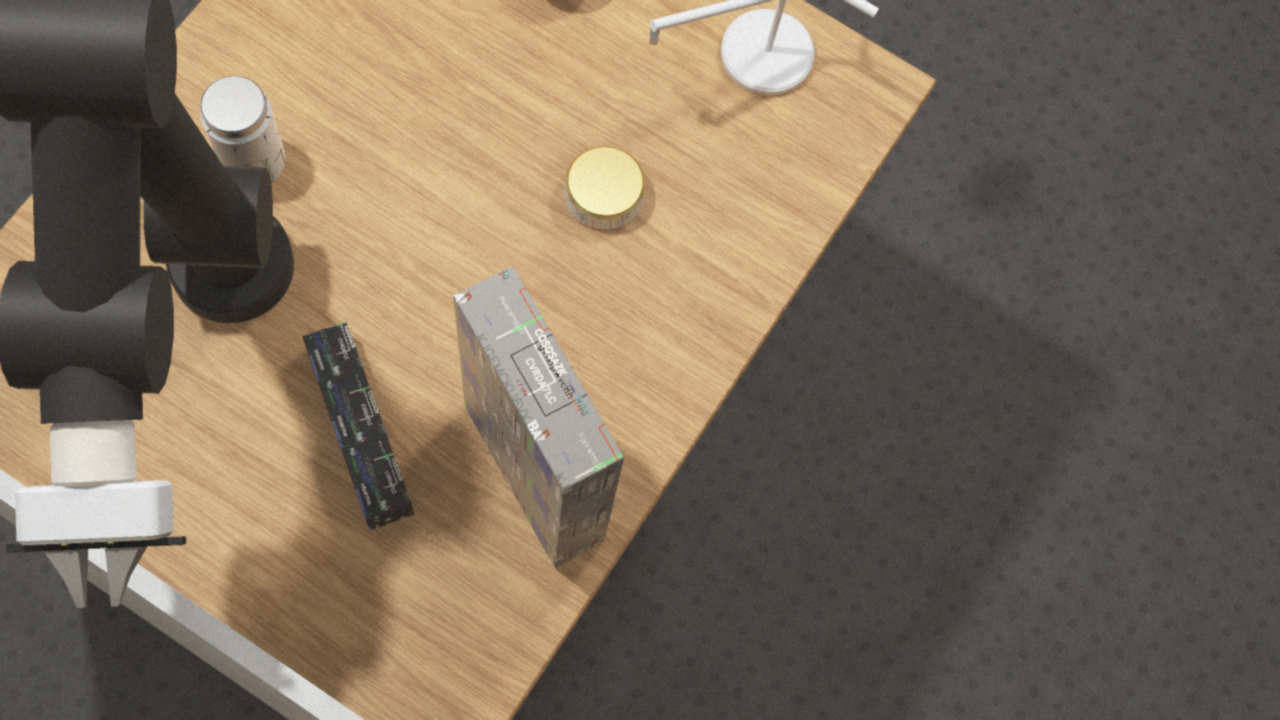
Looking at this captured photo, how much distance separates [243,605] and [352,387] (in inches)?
9.25

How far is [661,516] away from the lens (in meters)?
2.544

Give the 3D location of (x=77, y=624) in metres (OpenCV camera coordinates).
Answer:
(-0.842, 0.396, 2.427)

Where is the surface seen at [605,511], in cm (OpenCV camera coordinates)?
(-3.1, 13.8, 147.5)

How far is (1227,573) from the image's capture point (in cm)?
258.0

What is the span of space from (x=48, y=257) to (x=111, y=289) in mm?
48

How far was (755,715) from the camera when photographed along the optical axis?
8.056 ft

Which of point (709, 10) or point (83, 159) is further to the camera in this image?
point (709, 10)

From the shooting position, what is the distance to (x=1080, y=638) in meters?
2.529

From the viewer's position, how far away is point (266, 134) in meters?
1.619

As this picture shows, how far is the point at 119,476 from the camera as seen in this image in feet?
3.890

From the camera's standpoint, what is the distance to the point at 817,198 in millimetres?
1750

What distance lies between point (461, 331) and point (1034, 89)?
1.722m

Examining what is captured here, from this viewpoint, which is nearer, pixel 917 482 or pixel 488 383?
pixel 488 383

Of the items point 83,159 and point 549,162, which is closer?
point 83,159

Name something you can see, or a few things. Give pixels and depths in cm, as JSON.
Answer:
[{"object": "box", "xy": [536, 417], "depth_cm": 131.7}, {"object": "can", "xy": [604, 187], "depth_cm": 169.8}]

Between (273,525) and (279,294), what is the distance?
0.777ft

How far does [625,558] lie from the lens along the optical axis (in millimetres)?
2518
